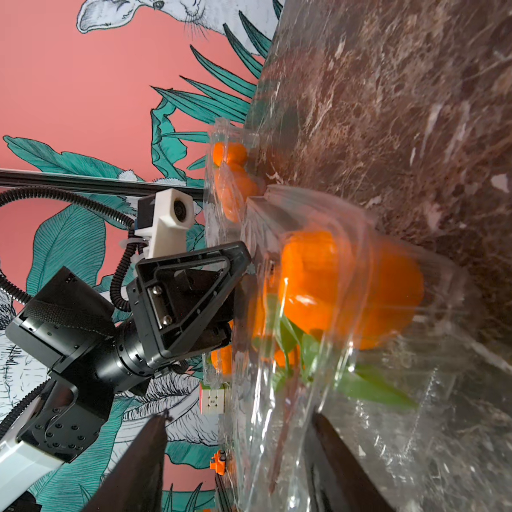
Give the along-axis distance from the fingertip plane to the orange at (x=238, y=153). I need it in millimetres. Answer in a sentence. The orange at (x=238, y=153) lies ahead of the gripper tips, along the gripper axis, by 438 millimetres.
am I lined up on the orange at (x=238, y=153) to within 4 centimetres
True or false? True.
